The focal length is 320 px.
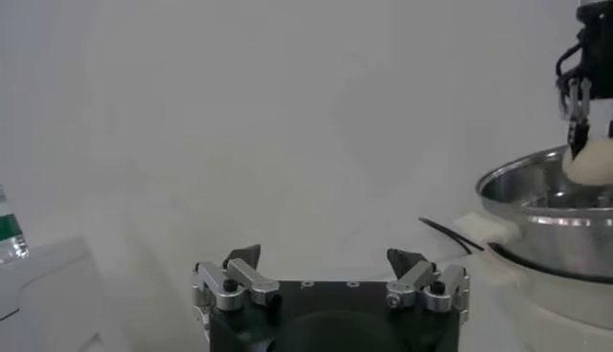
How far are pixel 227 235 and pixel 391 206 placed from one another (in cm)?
37.8

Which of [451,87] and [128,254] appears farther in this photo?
[128,254]

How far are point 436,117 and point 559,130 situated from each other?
25.1 centimetres

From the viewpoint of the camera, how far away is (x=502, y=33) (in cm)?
62.7

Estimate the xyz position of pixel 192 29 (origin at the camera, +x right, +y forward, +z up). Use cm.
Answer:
(-24.6, 67.9, 32.9)

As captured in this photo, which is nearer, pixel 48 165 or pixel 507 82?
pixel 507 82

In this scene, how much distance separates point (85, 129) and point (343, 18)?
628mm

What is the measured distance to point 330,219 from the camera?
0.709 metres

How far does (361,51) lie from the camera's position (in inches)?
25.81

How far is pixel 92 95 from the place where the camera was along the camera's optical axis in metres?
0.710

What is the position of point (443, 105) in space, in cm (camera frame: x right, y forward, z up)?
(28.6, 65.5, 15.7)

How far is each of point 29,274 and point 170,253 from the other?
267 mm

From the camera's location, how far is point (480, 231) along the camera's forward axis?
0.369 m

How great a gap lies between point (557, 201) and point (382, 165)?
309mm

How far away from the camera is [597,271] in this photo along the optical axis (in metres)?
0.288

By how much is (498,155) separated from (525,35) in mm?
240

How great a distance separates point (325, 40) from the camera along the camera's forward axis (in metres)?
0.660

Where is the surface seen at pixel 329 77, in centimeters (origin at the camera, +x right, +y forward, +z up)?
(4.9, 66.8, 22.0)

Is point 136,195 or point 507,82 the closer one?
point 507,82

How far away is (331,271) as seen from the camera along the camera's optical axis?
28.65 inches

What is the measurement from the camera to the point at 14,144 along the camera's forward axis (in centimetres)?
73.8
